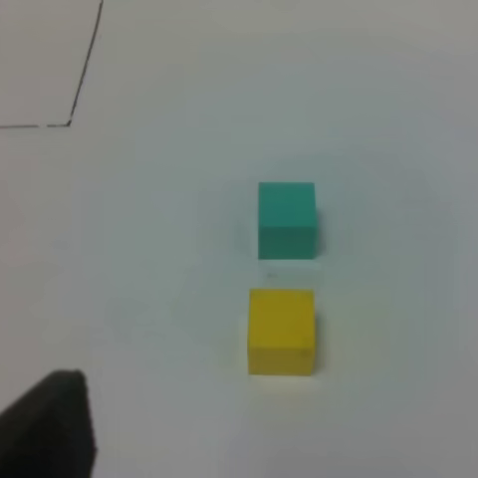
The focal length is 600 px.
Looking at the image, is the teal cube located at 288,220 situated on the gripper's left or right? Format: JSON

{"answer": "right"}

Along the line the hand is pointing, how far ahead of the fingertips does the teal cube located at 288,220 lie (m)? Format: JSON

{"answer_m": 0.285}

